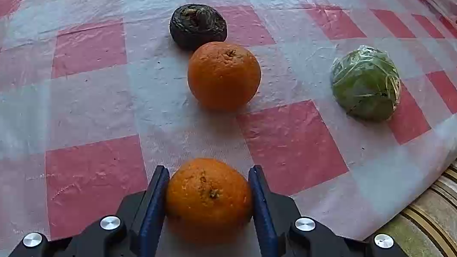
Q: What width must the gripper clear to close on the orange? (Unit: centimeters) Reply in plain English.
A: About 3.4 cm, judging by the image.
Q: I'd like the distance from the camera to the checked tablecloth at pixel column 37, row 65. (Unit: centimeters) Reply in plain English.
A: I'd estimate 16.4 cm.
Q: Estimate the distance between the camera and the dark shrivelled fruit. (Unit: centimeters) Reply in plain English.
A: The dark shrivelled fruit sits about 17.3 cm away.
